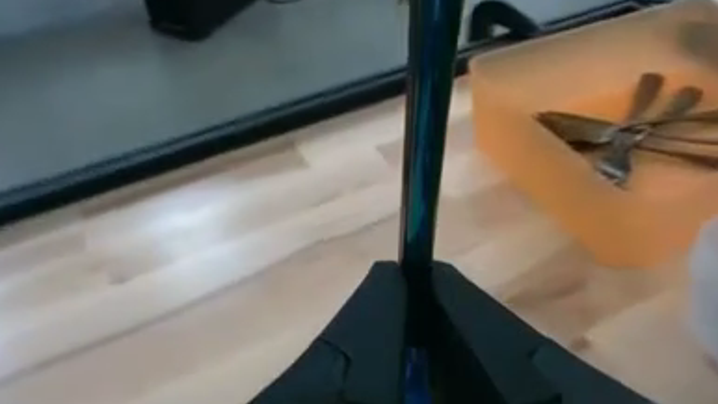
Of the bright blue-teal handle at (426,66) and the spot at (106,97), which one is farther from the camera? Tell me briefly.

Probably the spot at (106,97).

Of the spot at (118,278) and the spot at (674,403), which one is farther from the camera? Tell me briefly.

Probably the spot at (118,278).

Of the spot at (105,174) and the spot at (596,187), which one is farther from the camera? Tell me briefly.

Probably the spot at (105,174).

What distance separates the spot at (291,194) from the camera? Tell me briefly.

It's roughly 45.0 centimetres from the lens.

